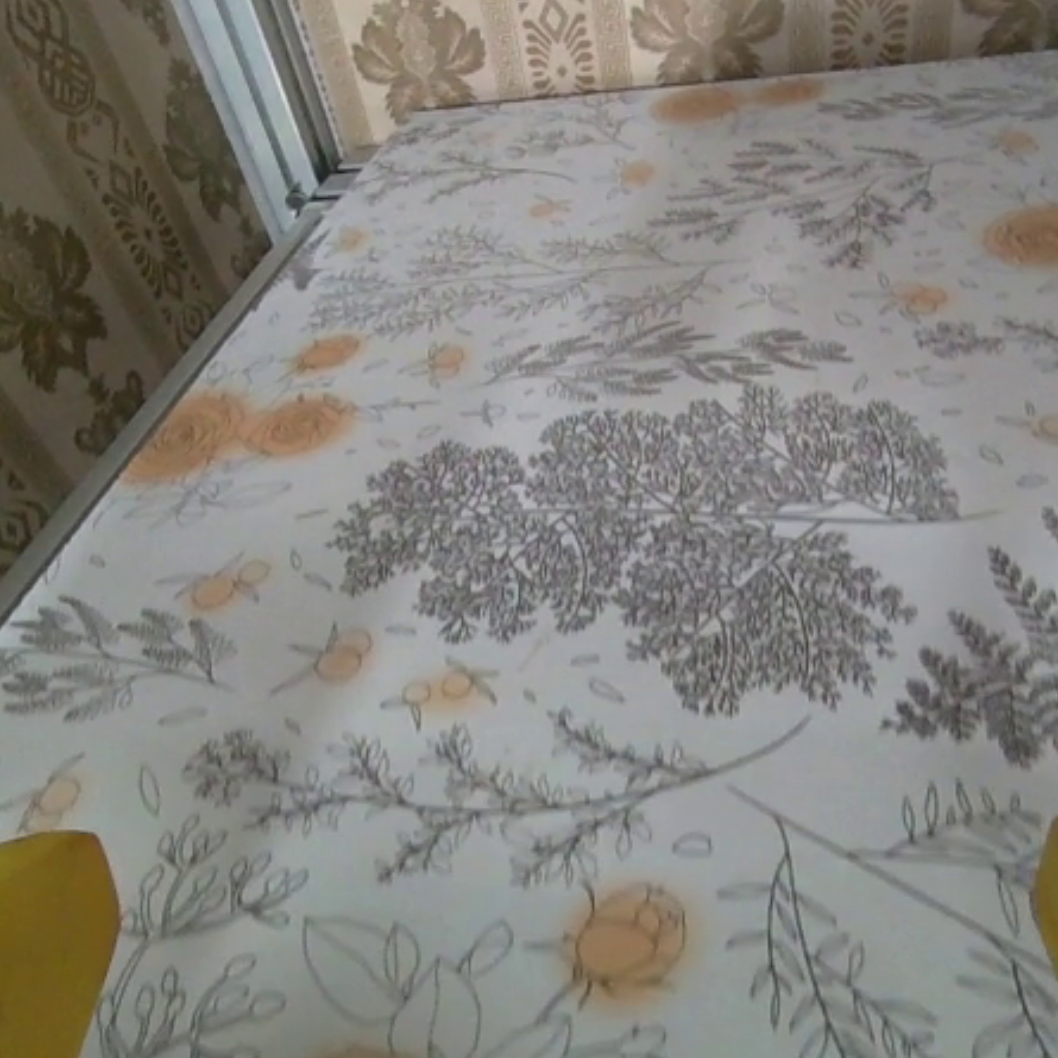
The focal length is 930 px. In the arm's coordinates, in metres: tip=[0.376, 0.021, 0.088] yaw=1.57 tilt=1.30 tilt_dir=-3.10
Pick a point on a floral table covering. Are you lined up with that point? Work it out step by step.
Floral table covering: at (723, 505)
Going straight down, the gripper lands: below the picture
Gap right in the picture ≈ 0.029 m
Gap up in the picture ≈ 0.129 m
Picture right, in the arm's axes = (cos(yaw), sin(yaw)) = (cos(1.57), sin(1.57)) = (0.001, 1.000)
Picture up, in the arm's axes = (-sin(yaw), cos(yaw)) = (-1.000, 0.001)
Move = gap right × picture right + gap up × picture up = 0.029 × (0.001, 1.000) + 0.129 × (-1.000, 0.001) = (-0.129, 0.029) m
Target = tip + move = (0.376, 0.021) + (-0.129, 0.029) = (0.247, 0.050) m
Distance to move = √((-0.129)² + 0.029²) = 0.132 m
Lined up (within 0.02 m)? 0.132 ≥ 0.02, so no
